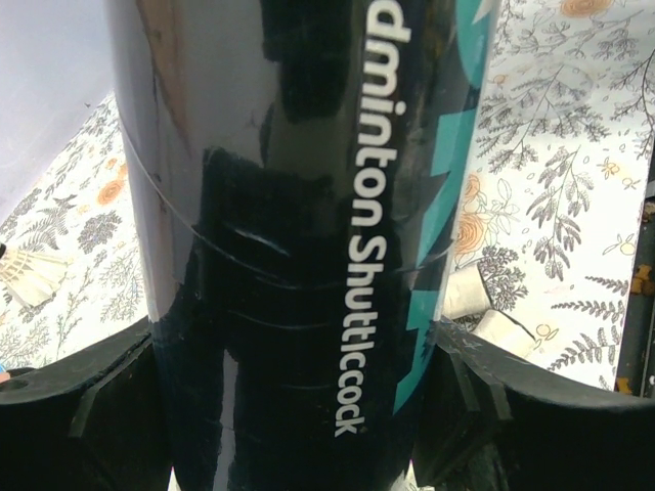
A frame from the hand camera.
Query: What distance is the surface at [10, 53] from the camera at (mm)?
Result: The camera is 576 mm from the surface at [10, 53].
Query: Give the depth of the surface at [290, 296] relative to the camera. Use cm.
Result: The surface at [290, 296] sits about 6.9 cm away.
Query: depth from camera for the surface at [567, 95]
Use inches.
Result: 13.9 in, roughly.
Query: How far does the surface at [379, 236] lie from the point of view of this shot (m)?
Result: Somewhere near 0.067 m.
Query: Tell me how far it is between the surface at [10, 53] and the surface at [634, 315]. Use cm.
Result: 74.9 cm or so.
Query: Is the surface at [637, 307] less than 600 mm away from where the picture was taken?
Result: yes
